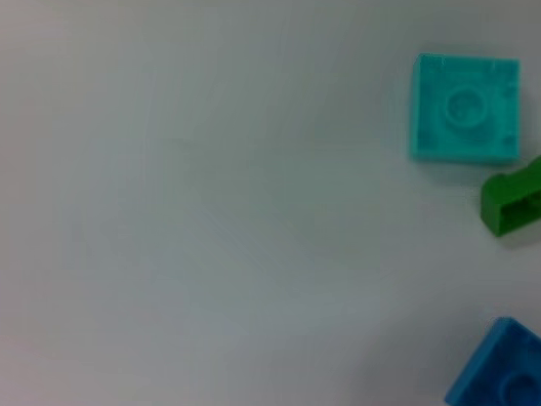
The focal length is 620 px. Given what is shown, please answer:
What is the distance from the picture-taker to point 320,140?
206mm

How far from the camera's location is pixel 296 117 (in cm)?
20.7

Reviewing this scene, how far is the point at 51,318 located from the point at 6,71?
0.084m

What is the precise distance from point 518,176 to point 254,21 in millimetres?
100

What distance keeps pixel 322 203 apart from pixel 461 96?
56mm

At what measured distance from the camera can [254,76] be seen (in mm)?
209

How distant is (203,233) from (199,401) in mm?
52

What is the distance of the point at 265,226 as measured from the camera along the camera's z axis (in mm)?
201

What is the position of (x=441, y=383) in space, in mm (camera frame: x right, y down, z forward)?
(52, 55, 194)

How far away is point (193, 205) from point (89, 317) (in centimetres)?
4.7

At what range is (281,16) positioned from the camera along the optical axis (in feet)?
0.699

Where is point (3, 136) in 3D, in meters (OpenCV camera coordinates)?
(-0.088, -0.022, 0.204)

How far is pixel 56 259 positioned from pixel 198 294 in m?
0.046

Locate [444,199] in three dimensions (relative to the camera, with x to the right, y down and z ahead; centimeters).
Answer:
(5.6, -0.1, 20.4)

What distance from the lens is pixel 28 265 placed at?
0.647ft

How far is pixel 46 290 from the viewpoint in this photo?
0.643 feet

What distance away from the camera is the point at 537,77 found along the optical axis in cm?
21.1

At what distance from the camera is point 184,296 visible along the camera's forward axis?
197mm
